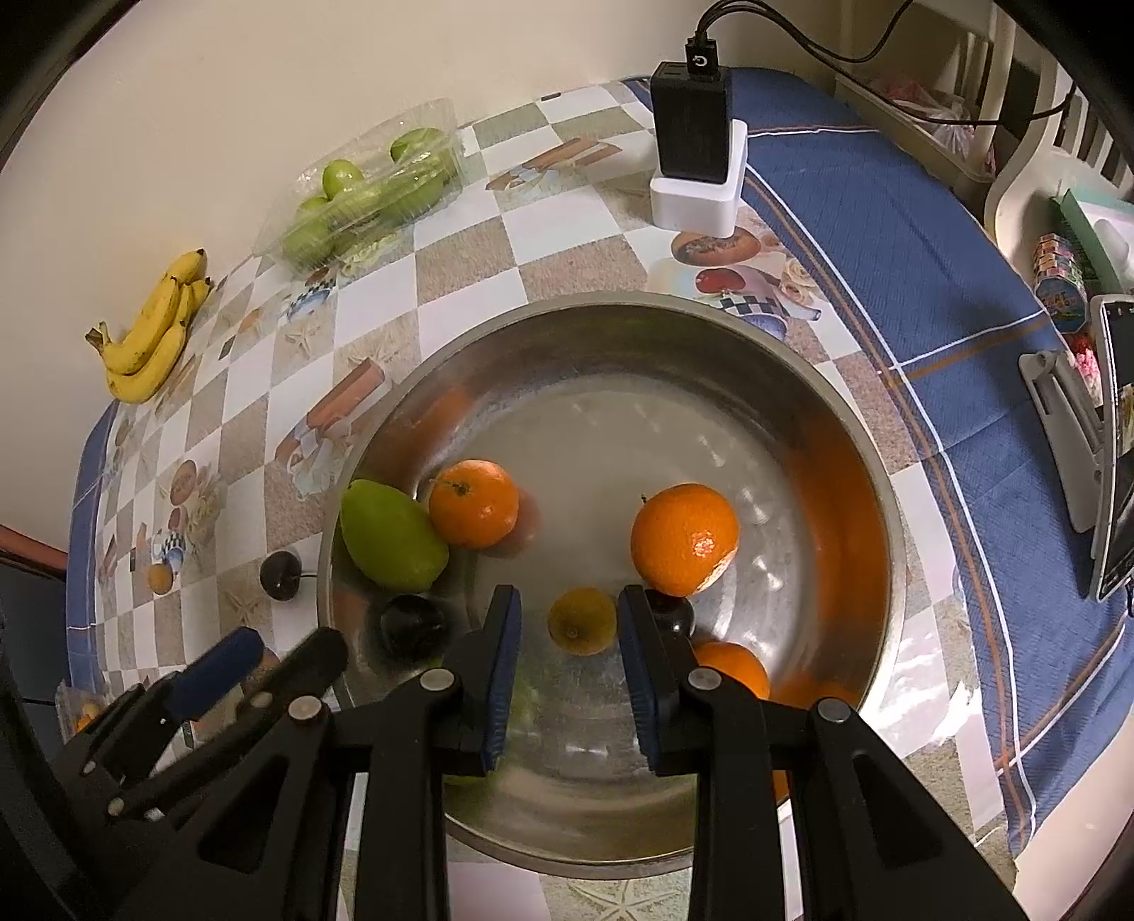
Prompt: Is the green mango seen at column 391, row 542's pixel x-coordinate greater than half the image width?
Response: no

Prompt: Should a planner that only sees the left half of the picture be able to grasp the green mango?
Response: yes

